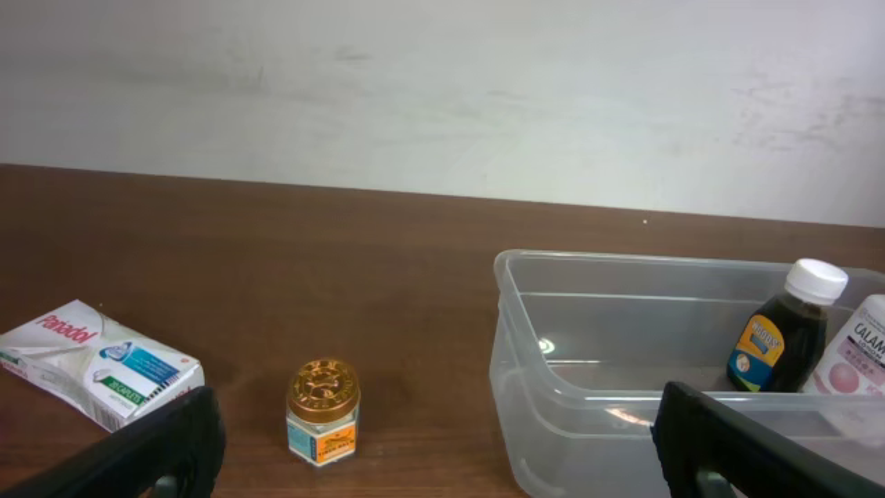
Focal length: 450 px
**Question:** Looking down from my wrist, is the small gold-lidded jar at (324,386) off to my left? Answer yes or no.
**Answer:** Yes.

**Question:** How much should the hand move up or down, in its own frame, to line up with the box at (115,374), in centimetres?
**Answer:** 10.5 centimetres down.

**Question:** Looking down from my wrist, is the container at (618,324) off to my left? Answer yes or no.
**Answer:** No.

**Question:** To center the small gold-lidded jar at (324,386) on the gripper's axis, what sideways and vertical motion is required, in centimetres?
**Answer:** 6.6 centimetres left; 10.4 centimetres down.

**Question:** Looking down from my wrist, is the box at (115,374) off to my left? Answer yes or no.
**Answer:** Yes.

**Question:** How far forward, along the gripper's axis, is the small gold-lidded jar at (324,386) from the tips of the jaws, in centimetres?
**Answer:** ~11.7 centimetres.

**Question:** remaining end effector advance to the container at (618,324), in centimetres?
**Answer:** ~21.7 centimetres.

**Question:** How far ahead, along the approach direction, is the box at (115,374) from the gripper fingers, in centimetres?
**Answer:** ~12.8 centimetres.

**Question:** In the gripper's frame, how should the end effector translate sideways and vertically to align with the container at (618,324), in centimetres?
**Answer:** 13.5 centimetres right; 13.3 centimetres down.

